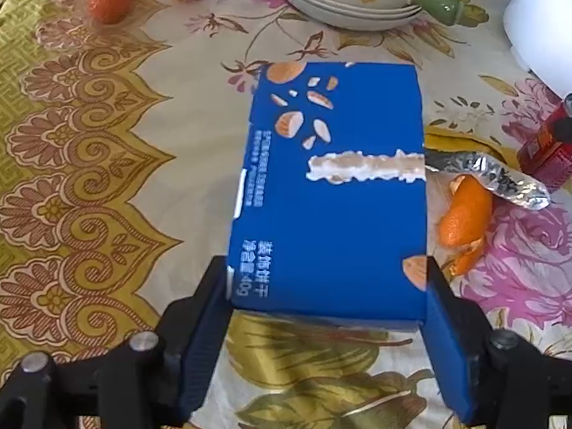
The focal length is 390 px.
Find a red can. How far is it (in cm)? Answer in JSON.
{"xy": [547, 160], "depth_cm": 26.6}
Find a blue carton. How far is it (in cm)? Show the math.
Position in the image: (330, 213)
Edges: (238, 192), (425, 196)
Size in the image = √((425 - 238)² + (196 - 192)²) = 187 px
Real size ≈ 5.6 cm
Depth = focal length · real size / size in the image = 390 · 5.6 / 187 = 11.7 cm
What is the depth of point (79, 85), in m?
0.254
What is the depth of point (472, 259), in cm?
24.7
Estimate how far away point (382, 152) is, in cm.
11.7
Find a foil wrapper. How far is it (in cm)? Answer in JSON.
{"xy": [501, 179], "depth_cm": 24.0}
